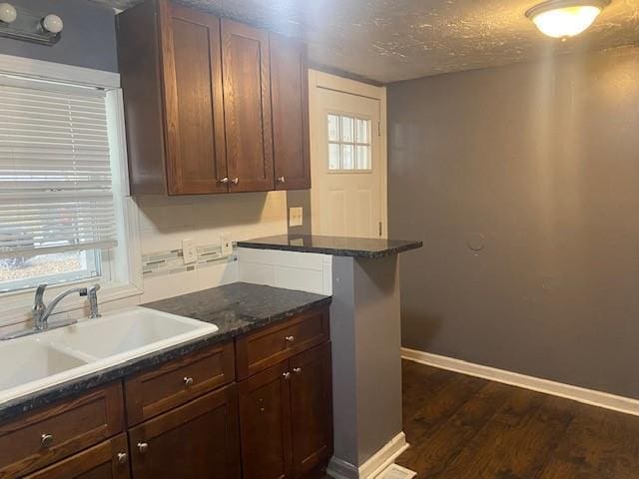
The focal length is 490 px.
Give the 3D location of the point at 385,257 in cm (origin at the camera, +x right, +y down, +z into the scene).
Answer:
(31, 9, 228)

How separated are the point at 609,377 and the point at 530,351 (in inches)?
17.9

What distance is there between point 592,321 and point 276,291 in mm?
1972

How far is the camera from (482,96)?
10.4 feet

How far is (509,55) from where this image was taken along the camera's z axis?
284cm

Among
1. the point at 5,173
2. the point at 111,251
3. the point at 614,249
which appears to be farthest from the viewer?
the point at 614,249

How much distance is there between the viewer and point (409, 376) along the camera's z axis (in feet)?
11.2

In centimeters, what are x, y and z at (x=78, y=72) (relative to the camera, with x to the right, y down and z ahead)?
(-94, -65, 190)

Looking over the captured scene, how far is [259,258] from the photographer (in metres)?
2.49

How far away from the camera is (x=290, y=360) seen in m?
2.06

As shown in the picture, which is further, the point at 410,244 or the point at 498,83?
the point at 498,83

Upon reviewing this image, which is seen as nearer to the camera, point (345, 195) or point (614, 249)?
point (614, 249)

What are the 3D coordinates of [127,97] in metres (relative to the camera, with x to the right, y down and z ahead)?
(-0.80, -0.60, 2.03)

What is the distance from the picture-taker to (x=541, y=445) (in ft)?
8.30

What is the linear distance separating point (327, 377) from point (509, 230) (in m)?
1.66

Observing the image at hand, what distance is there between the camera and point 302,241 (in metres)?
2.47

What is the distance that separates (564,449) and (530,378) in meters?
0.72

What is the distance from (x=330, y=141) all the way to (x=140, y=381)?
211 centimetres

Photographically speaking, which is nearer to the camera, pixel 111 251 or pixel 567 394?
pixel 111 251

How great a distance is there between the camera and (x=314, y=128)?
9.92 feet

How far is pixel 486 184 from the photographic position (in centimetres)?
323

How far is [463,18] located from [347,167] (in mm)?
1354

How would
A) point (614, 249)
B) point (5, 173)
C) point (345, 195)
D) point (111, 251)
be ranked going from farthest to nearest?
point (345, 195) > point (614, 249) > point (111, 251) > point (5, 173)
